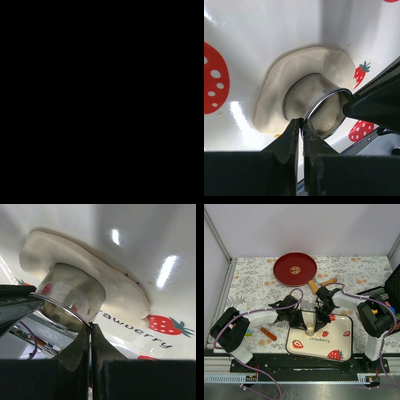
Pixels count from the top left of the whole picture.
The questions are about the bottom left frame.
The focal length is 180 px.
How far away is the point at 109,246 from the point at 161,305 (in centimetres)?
5.8

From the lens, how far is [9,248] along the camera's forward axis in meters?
0.157

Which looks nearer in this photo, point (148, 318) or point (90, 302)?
point (90, 302)

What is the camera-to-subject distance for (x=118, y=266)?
112 mm

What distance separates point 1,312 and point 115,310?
0.093 m

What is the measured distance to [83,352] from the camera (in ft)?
0.271

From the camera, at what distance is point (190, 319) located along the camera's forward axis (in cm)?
12.7

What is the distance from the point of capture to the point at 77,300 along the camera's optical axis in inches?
4.99

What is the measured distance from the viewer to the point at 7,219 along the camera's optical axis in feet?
0.398

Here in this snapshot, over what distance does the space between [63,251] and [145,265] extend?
2.14 inches

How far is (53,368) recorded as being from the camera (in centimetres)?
3.2

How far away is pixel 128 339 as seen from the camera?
22.8 cm

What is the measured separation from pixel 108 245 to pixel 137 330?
114 mm

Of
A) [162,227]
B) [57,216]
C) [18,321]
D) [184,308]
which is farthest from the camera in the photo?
[18,321]

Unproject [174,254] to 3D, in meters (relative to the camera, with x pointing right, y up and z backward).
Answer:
(0.037, 0.023, -0.086)

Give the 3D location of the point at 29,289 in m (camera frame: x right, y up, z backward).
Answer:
(-0.055, 0.010, -0.140)

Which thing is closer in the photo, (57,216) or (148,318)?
(57,216)

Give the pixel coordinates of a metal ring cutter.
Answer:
(70,296)
